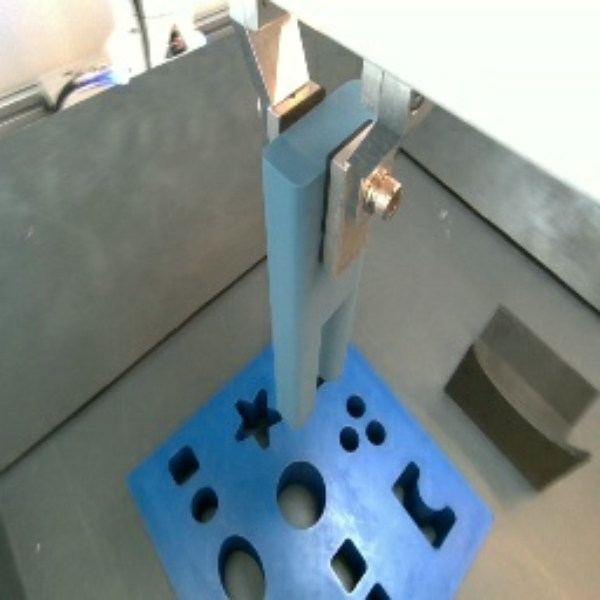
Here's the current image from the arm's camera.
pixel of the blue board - x=235, y=505
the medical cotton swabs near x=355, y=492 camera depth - No medical cotton swabs in this image
